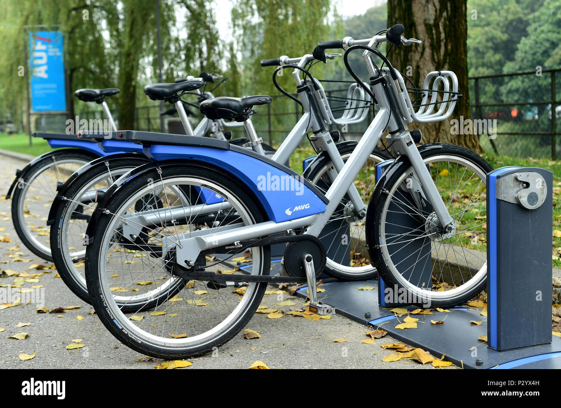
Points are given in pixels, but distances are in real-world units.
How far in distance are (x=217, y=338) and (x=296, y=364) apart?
452 millimetres

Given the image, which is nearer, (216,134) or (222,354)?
(222,354)

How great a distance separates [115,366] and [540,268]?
213cm

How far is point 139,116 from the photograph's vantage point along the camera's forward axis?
23.9m

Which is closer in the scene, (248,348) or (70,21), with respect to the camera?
(248,348)

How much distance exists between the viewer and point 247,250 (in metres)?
3.45

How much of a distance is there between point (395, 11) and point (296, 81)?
2.88 meters

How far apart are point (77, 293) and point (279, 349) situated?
153 cm

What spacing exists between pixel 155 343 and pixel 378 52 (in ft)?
6.35

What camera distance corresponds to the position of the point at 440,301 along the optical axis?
3.65m

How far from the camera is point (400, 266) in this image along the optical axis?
3.73m

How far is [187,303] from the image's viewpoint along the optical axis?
3.96 meters

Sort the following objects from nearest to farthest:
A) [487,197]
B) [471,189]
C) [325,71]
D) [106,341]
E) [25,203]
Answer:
[487,197]
[106,341]
[471,189]
[25,203]
[325,71]

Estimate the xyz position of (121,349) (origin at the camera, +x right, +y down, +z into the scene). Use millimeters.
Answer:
(-856, 782, 3238)

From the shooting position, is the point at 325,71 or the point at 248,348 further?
the point at 325,71

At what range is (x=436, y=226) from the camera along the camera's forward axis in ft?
12.1

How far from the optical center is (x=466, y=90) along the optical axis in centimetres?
649

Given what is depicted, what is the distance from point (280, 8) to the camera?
14422 millimetres

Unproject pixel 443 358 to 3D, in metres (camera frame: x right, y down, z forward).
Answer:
(0.79, 0.75, 2.91)

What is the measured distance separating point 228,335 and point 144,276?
4.89 ft

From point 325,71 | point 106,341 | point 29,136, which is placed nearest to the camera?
point 106,341

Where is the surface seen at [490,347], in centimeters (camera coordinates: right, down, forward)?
(102, 70, 295)

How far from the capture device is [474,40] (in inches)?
1594
